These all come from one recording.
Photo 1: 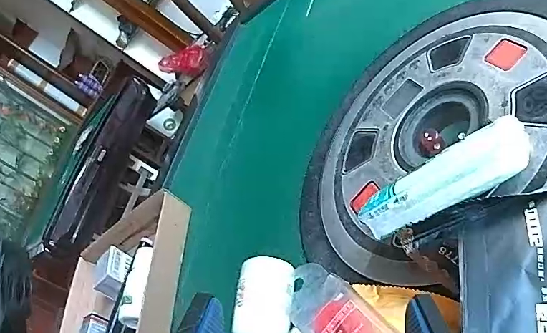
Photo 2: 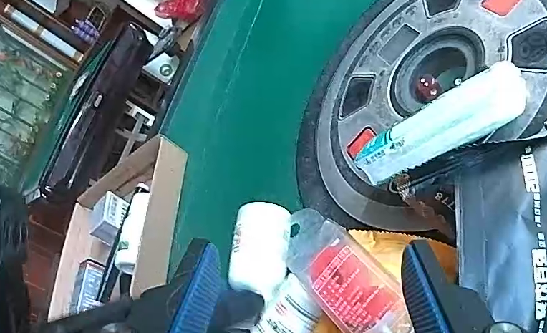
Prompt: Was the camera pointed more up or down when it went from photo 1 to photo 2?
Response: down

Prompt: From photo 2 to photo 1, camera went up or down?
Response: up

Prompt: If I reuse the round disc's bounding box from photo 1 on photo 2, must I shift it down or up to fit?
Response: up

